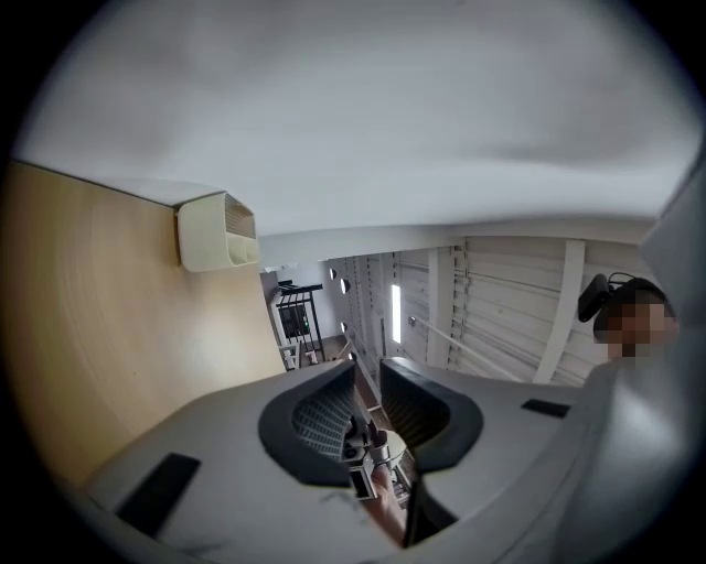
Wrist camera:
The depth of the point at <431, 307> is 227 cm.
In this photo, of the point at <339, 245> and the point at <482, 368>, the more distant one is the point at <482, 368>.
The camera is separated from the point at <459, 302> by 214 cm.
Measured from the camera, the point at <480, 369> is 190 cm away.
